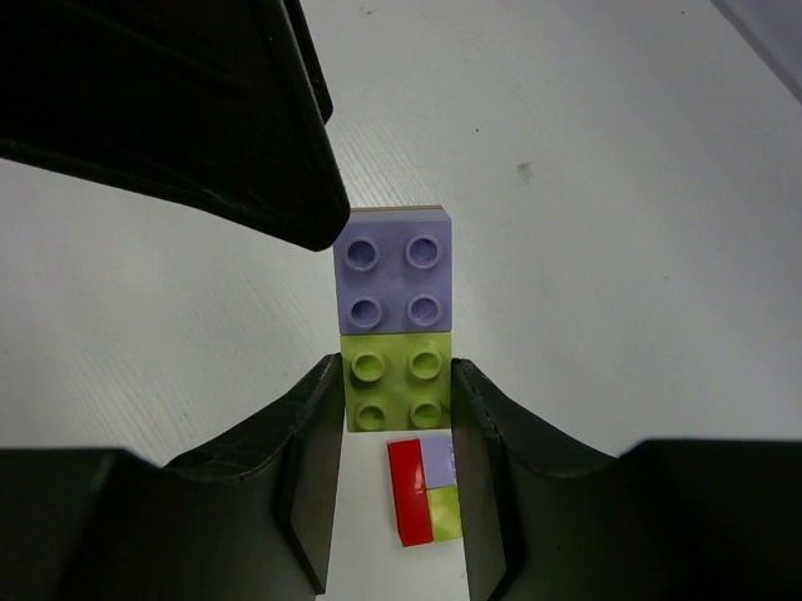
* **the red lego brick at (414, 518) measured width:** 2 cm
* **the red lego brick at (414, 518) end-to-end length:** 6 cm
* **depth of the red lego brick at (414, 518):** 30 cm
